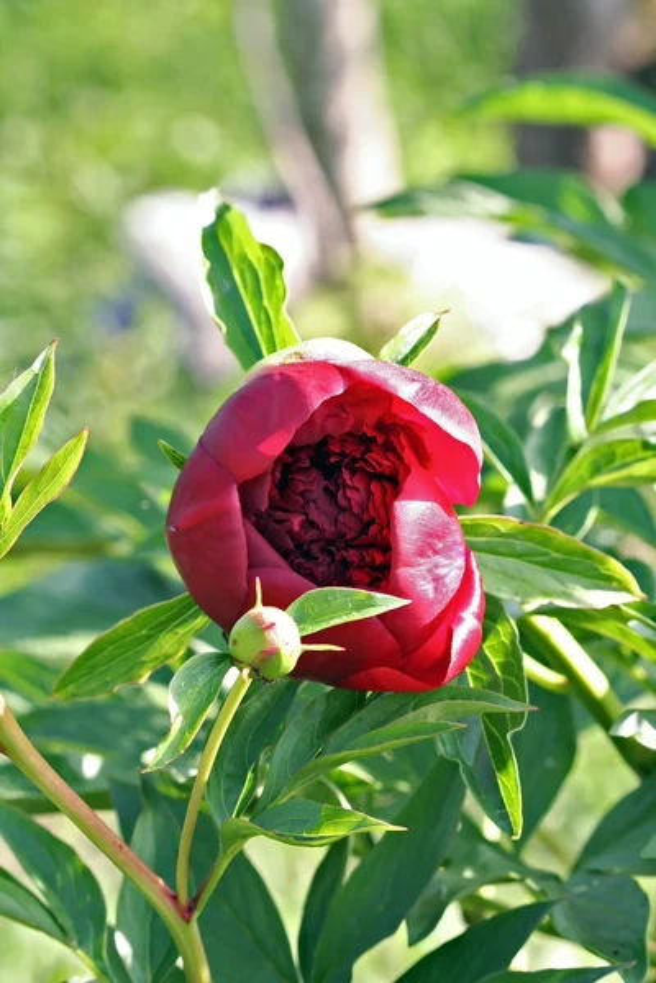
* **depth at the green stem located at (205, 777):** 0.579 m
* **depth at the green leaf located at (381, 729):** 0.573 m
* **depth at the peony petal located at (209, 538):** 0.574 m
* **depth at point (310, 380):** 0.581 m
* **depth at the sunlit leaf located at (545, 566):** 0.622 m
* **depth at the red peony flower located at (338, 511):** 0.590 m
